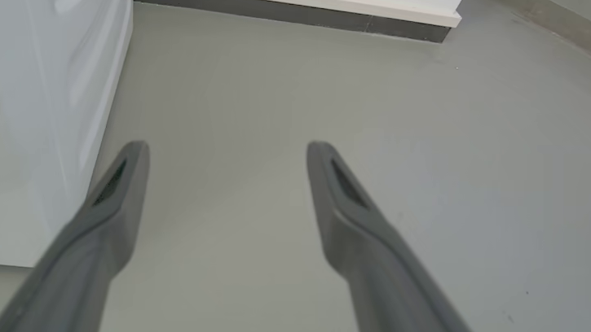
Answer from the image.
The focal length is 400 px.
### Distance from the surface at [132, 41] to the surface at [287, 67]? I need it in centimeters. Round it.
Around 30 cm, point to point.

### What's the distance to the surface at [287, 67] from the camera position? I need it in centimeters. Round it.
The surface at [287, 67] sits about 77 cm away.

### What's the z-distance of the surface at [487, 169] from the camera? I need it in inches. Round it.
Its depth is about 29 in.

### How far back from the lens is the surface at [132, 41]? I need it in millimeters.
Depth: 705 mm.

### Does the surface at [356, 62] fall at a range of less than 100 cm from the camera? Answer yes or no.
Yes

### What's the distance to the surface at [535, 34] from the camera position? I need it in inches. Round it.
Approximately 45 in.

